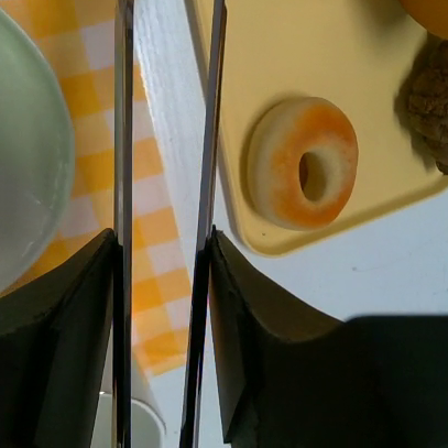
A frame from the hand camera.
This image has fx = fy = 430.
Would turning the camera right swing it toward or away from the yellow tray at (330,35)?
toward
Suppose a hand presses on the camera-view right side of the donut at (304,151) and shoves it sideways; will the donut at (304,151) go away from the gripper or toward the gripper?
toward the gripper
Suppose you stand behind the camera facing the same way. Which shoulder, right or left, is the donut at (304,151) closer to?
right
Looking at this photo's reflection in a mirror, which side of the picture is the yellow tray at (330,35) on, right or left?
left
